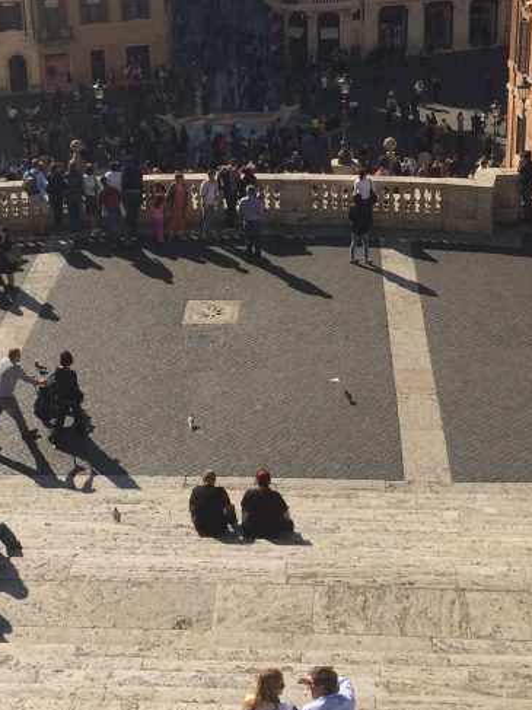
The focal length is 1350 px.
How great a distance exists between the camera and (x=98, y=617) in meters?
14.7

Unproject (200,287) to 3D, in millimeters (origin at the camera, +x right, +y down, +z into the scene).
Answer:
(-1165, -1191, 23933)

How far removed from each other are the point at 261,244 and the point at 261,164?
11.7m

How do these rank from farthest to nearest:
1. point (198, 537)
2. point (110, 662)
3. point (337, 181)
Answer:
point (337, 181)
point (198, 537)
point (110, 662)

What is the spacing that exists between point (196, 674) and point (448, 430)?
727 cm

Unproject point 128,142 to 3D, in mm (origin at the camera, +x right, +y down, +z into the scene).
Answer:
(-4851, -7527, 47253)

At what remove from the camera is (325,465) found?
18.6 meters

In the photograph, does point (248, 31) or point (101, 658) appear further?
point (248, 31)

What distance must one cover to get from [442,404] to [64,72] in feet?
164

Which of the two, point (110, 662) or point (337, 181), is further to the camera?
point (337, 181)

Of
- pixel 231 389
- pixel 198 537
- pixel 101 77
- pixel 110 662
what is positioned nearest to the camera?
pixel 110 662

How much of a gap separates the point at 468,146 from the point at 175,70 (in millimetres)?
22437

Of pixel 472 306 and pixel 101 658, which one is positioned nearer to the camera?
pixel 101 658

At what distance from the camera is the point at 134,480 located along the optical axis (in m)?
18.3

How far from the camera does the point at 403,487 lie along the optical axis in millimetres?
18076

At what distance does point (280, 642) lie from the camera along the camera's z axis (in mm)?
14200

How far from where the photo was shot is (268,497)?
1610 centimetres

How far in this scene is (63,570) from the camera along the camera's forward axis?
1562 centimetres

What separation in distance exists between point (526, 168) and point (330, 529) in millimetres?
11090

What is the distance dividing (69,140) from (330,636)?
4203 cm

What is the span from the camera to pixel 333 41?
6814 cm

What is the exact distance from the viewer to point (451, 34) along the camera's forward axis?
69.8 m

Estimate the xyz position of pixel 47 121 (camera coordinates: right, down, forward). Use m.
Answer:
(-9.37, -9.97, 56.92)
